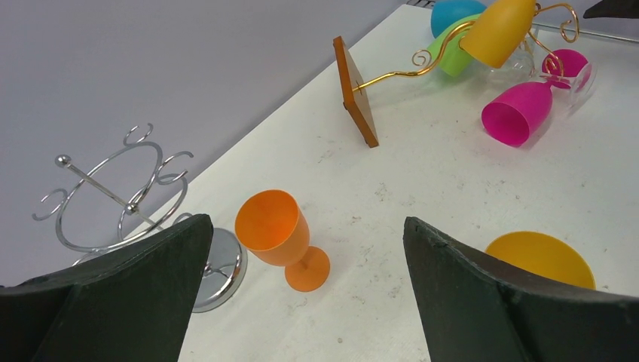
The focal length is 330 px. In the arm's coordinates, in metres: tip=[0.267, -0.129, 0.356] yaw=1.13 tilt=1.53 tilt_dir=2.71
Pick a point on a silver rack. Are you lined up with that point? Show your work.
Silver rack: pixel (224, 268)
Spot straight below the gripper: (383, 356)
Error right in the image ≈ -0.245 m
Error up in the image ≈ 0.137 m
Image right, in the arm's axes = (cos(yaw), sin(yaw)) = (cos(1.13), sin(1.13)) = (0.427, 0.904)
Image up, in the arm's axes = (-sin(yaw), cos(yaw)) = (-0.904, 0.427)
Move = error right × image right + error up × image up = -0.245 × (0.427, 0.904) + 0.137 × (-0.904, 0.427) = (-0.228, -0.163) m
New position = tip + move = (0.267, -0.129) + (-0.228, -0.163) = (0.039, -0.292) m
Length of the move = √((-0.228)² + (-0.163)²) = 0.280 m
Lined up (within 0.02 m)? 0.280 ≥ 0.02, so no
